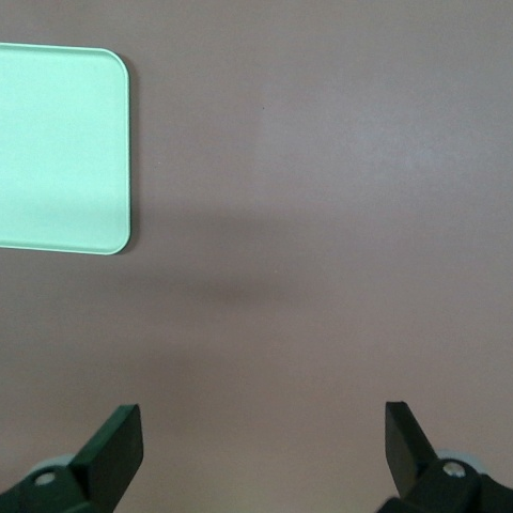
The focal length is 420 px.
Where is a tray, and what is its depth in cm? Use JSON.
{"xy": [37, 114], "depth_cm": 54.4}
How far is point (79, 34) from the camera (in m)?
0.53
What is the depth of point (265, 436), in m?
0.62
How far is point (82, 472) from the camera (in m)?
0.11
